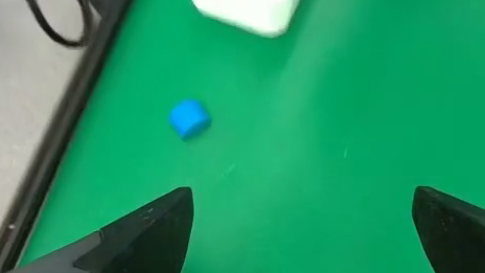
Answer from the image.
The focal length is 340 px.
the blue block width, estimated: 3.9 centimeters.
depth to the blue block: 34.9 centimeters.
